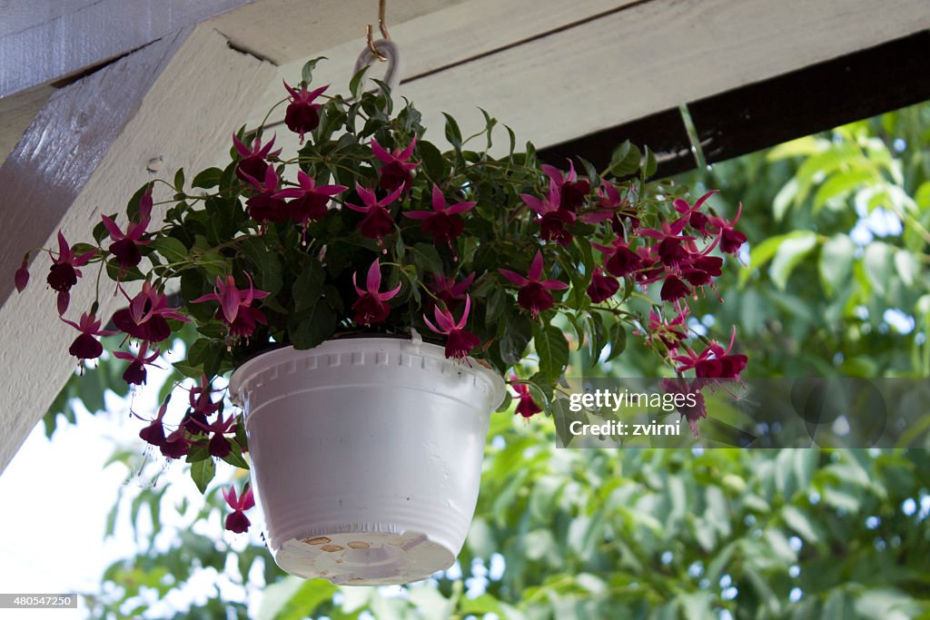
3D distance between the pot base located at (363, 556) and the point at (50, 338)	0.36 meters
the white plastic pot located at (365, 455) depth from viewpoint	1.29 meters
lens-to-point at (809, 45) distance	1.69 meters
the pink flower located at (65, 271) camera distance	1.29 meters
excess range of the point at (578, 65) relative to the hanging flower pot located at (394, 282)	0.43 meters
